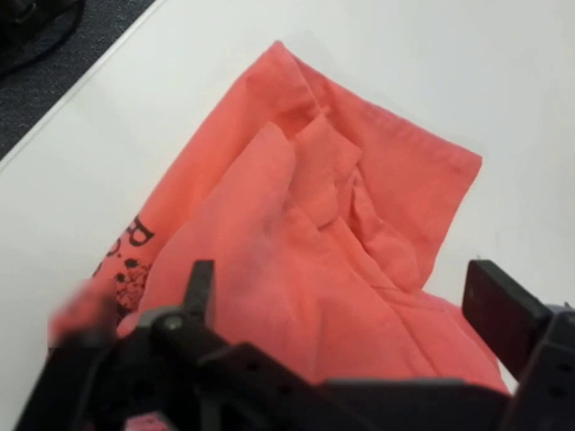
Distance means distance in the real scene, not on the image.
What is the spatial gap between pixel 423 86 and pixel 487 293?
0.195 meters

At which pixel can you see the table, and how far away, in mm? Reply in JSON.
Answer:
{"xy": [537, 145], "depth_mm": 367}

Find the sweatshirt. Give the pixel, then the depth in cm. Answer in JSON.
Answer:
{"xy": [297, 240], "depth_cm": 25.6}

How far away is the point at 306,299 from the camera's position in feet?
0.819

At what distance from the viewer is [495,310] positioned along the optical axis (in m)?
0.145

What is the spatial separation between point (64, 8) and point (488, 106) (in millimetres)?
774

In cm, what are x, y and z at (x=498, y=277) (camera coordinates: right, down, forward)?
(6.3, 1.9, 14.5)

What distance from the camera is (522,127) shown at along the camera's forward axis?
357 millimetres

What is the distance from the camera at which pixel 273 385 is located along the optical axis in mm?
86

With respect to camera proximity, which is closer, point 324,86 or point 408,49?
point 324,86

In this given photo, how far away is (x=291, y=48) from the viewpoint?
264 millimetres

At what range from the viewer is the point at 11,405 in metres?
0.227

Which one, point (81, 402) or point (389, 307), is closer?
point (81, 402)

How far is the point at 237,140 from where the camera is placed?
0.809ft

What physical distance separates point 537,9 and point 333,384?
0.346 m

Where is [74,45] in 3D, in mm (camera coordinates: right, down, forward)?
(-403, -322, 845)

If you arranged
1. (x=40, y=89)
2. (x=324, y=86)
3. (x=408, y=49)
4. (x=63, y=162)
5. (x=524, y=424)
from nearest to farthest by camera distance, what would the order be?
(x=524, y=424)
(x=63, y=162)
(x=324, y=86)
(x=408, y=49)
(x=40, y=89)

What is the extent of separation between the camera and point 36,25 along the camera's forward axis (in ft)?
2.580

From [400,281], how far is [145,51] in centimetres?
19.7
